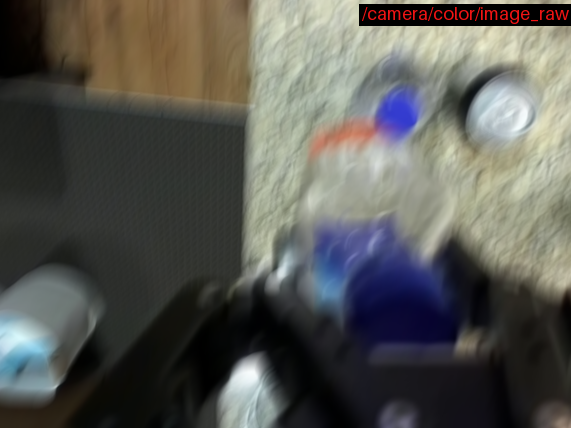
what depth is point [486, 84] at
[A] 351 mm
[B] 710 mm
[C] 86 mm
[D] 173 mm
A
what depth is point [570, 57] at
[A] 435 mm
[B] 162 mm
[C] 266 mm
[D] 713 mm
A
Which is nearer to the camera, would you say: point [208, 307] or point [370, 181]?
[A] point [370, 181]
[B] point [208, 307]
B
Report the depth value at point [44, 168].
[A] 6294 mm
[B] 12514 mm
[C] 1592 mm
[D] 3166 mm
C
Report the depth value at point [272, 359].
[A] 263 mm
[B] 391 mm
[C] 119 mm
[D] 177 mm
C
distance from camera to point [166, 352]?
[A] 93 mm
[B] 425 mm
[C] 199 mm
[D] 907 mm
A
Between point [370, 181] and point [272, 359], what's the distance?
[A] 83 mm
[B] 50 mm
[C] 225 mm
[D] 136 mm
A
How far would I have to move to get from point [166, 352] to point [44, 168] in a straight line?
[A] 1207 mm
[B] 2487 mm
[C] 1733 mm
C
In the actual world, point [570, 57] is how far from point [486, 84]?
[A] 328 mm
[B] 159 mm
B
